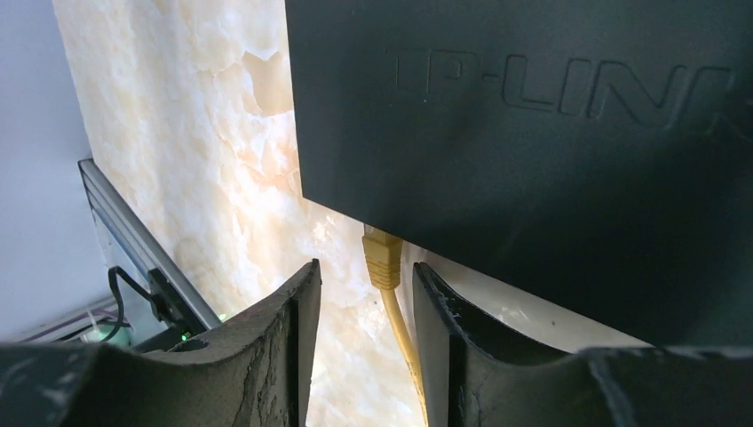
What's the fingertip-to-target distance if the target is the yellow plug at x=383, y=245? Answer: The gap is 1.6 cm.
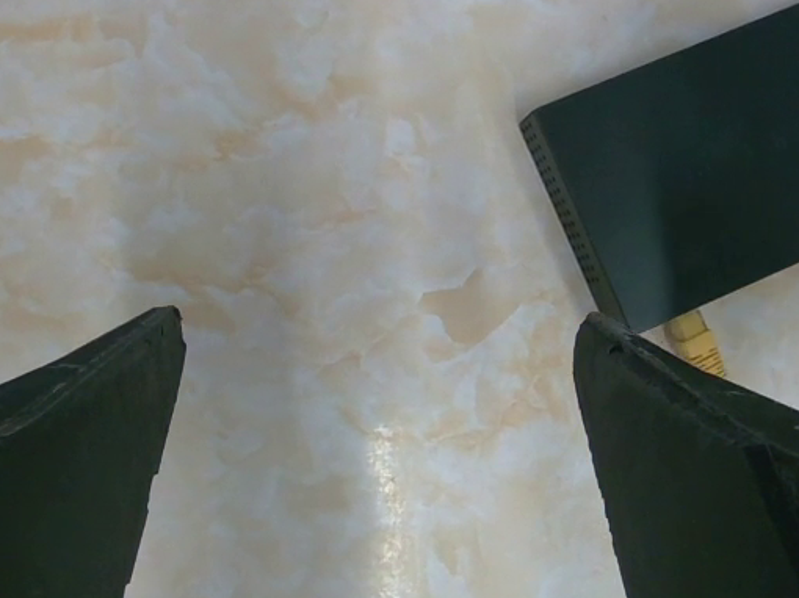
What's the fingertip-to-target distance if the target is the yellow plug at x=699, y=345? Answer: The gap is 18.6 cm.
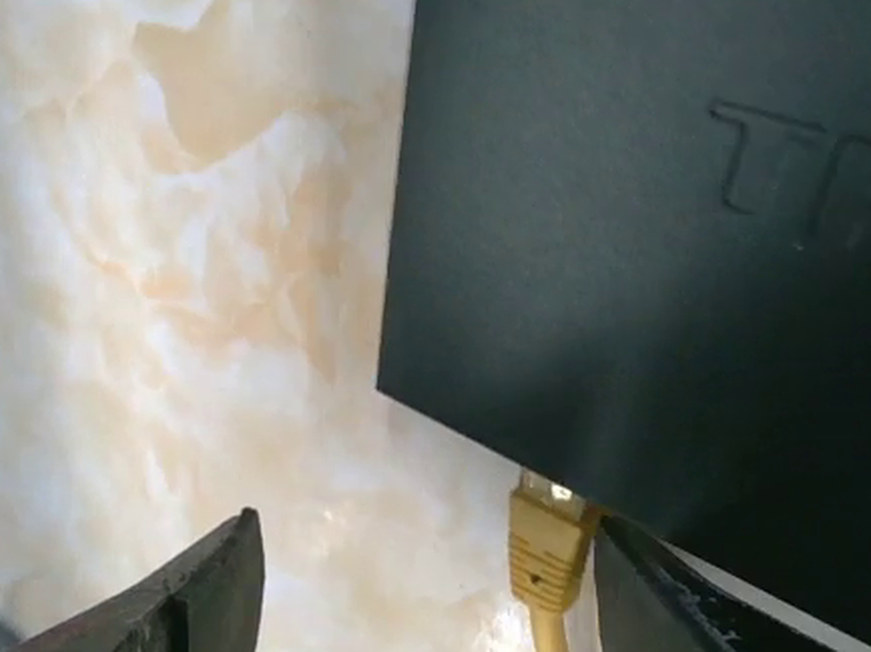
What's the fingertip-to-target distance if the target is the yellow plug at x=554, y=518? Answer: The gap is 2.4 cm.
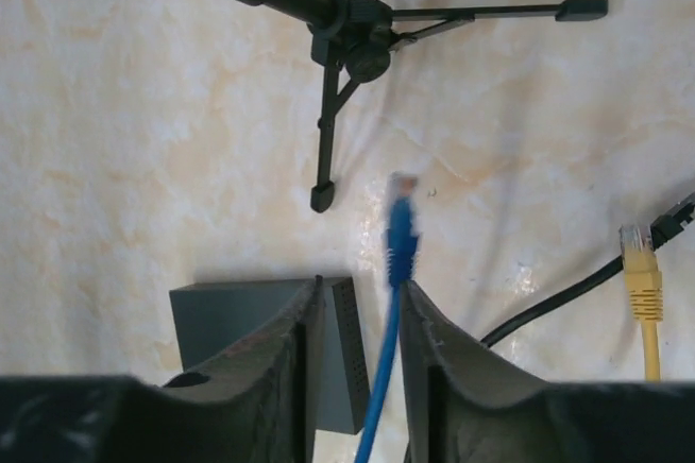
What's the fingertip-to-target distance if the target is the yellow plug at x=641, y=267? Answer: The gap is 13.5 cm.
